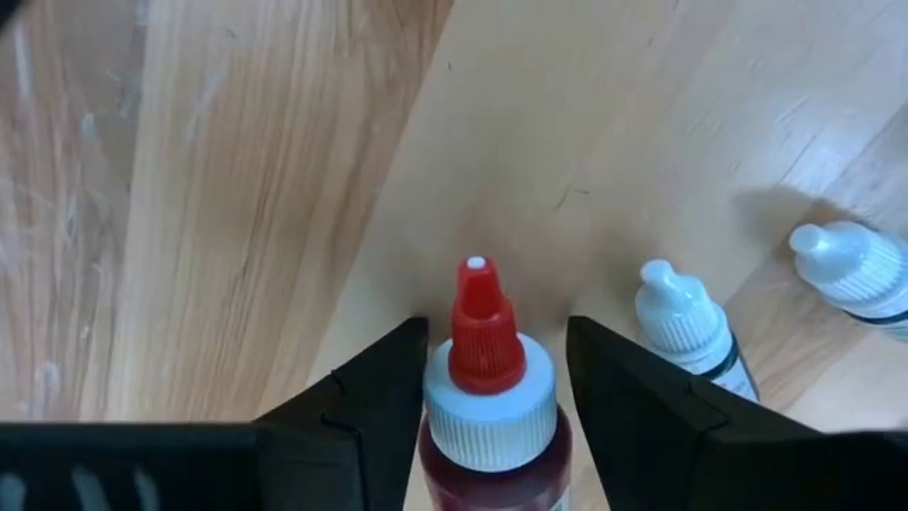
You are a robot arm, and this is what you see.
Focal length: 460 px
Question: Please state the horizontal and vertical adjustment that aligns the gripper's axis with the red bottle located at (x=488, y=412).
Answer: Left by 0.4 cm, then down by 0.2 cm

